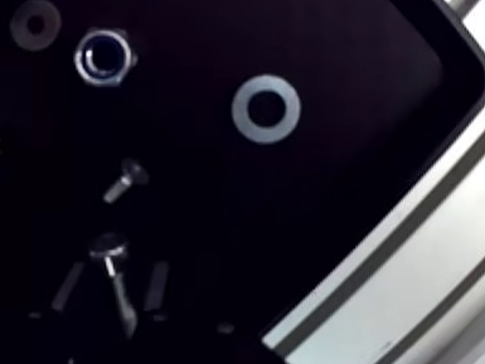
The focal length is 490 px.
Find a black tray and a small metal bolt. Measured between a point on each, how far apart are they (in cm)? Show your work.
Black tray: pixel (251, 212), depth ~ 17.8 cm
Small metal bolt: pixel (136, 178), depth ~ 16.2 cm
Gap across the image ~ 4.1 cm
Depth gap = 17.8 - 16.2 = 1.6 cm
Total distance = sqrt(gap across the image**2 + depth gap**2) = sqrt(4.1**2 + 1.6**2) = 4.4 cm
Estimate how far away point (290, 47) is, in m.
0.153
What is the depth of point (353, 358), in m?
0.218
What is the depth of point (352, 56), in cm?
15.4
